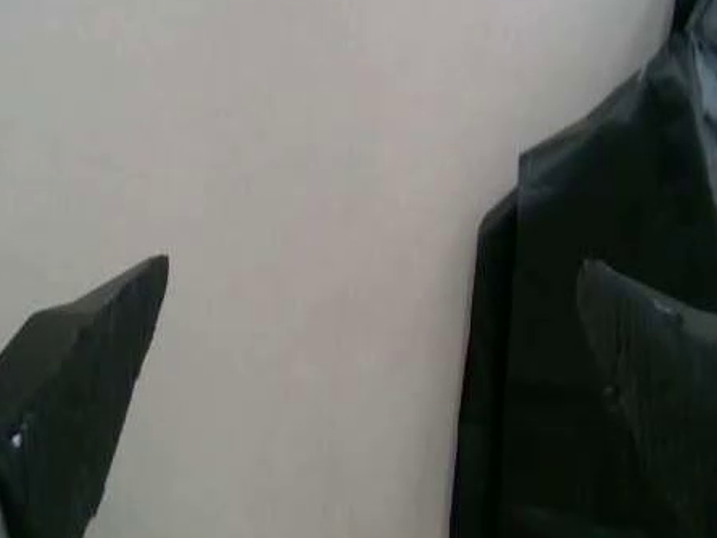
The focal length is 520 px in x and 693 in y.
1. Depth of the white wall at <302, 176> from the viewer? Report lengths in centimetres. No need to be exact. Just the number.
44
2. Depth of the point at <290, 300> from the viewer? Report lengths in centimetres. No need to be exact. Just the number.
46
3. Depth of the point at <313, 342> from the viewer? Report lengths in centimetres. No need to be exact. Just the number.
47
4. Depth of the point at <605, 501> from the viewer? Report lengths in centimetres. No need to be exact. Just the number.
44
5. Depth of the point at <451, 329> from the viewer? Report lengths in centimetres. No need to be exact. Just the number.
47
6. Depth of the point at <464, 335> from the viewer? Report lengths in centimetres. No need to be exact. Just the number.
47
